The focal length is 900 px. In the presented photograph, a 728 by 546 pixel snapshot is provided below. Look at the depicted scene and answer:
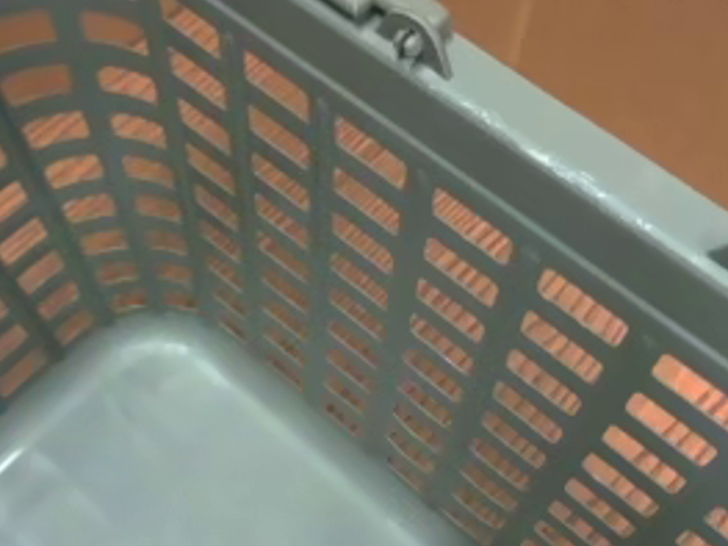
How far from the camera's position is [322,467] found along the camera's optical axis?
16.43 inches

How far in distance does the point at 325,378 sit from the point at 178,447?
0.09 metres

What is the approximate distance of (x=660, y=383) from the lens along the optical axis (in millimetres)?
228

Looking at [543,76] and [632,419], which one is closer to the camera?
[632,419]

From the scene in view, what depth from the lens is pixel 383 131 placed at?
0.803ft

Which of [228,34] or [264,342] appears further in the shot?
[264,342]

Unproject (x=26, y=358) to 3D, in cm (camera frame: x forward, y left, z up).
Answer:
(40.8, 15.3, -3.9)

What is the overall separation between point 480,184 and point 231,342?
23.6 cm

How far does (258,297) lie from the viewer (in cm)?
38.5

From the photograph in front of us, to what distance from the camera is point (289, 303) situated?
365mm

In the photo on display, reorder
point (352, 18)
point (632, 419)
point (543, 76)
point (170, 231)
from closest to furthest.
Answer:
point (352, 18)
point (632, 419)
point (170, 231)
point (543, 76)

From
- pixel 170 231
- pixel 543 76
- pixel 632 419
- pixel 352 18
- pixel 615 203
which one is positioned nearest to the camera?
pixel 615 203

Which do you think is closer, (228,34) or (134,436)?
(228,34)

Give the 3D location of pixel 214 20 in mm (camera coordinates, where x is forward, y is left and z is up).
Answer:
(261, 42, 72)

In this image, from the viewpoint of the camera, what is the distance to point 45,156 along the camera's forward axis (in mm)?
343

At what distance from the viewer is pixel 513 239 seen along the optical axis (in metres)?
0.23

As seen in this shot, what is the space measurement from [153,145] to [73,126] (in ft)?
0.10

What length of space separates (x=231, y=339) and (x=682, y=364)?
0.850ft

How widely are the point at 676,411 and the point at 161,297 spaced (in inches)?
10.83

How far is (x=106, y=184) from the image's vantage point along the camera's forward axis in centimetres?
37.3

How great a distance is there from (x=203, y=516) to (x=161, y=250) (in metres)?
0.12

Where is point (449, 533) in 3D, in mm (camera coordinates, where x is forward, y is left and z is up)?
(395, -39, -116)

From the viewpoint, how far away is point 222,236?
1.209 feet
